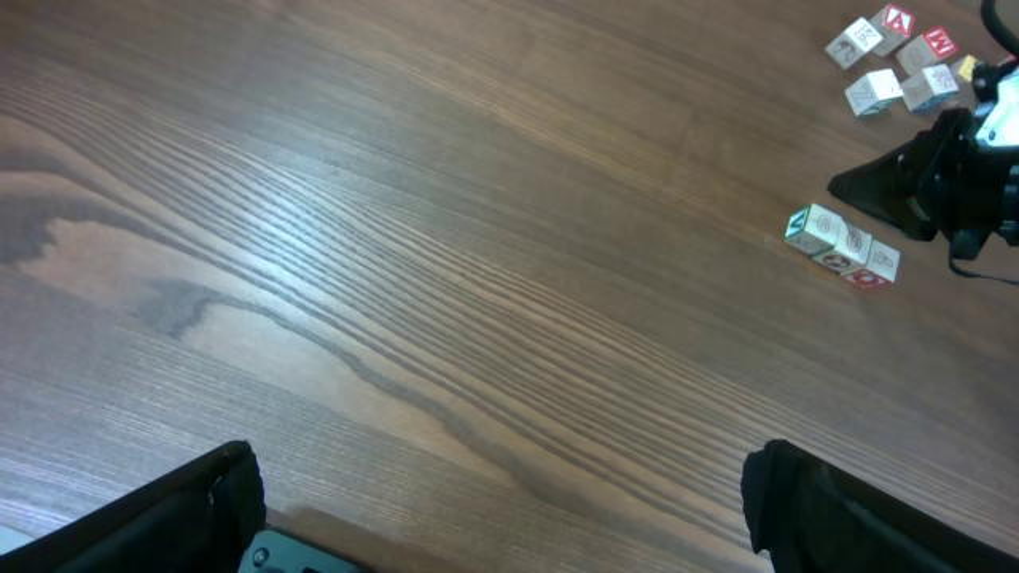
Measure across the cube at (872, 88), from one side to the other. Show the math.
Real span ≈ 3.7 cm
Edges: (865, 74), (882, 109)
Span in the image = √((882 - 865)² + (109 - 74)²) = 39 px
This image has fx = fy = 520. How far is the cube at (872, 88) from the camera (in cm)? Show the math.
Distance from the camera = focal length · real span / span in the image = 520 · 3.7 / 39 = 49.3 cm
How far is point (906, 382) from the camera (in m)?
0.447
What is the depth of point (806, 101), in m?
0.508
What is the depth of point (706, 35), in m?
0.510
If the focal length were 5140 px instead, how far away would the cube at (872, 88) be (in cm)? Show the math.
Distance from the camera = focal length · real span / span in the image = 5140 · 3.7 / 39 = 487.6 cm
